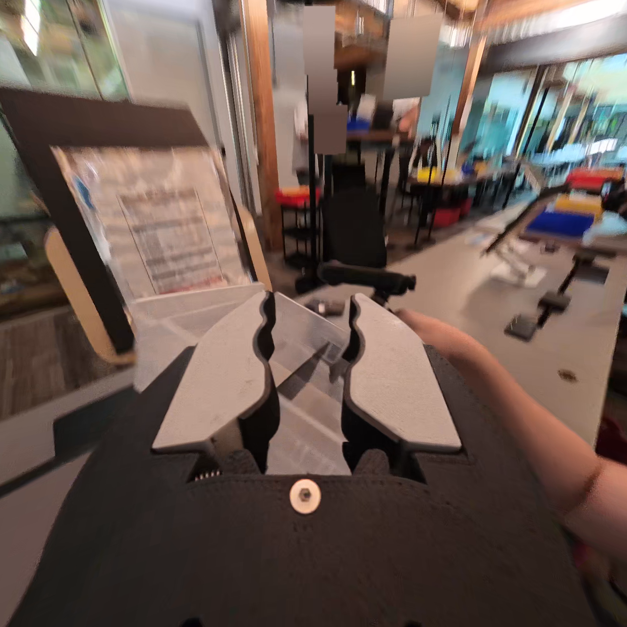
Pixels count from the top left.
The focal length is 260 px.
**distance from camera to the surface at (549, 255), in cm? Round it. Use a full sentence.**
Measured from the camera, the surface at (549, 255) is 135 cm away.

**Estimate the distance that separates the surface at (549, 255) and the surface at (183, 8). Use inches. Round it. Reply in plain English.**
Straight-line distance, the surface at (549, 255) to the surface at (183, 8): 171 in.

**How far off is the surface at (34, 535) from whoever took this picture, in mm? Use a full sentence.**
From where the picture was taken, the surface at (34, 535) is about 347 mm away.

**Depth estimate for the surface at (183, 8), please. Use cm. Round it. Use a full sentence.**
From where the picture was taken, the surface at (183, 8) is about 290 cm away.

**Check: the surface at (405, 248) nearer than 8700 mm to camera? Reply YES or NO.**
YES

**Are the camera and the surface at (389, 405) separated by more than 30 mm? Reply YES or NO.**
YES

